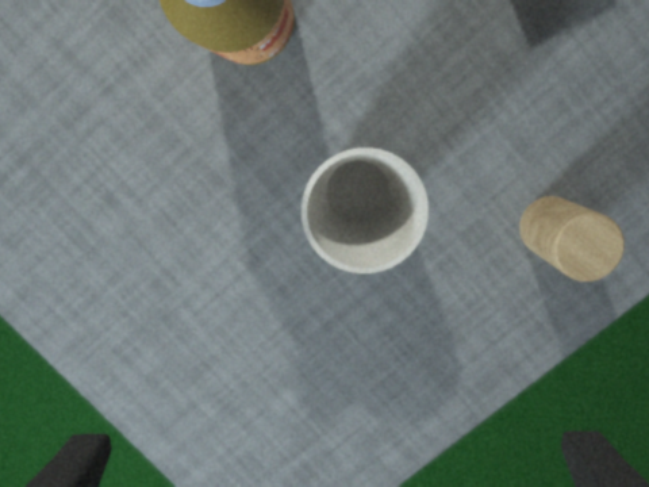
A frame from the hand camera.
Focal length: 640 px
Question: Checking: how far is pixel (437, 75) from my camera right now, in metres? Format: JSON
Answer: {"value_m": 0.408}

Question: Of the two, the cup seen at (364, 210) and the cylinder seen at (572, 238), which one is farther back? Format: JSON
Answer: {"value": "cup"}

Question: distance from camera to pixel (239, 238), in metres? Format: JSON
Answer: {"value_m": 0.432}

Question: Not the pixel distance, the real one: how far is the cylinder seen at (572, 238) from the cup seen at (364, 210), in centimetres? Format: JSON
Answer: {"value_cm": 13.3}

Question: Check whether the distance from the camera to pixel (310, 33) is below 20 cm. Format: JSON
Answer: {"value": false}

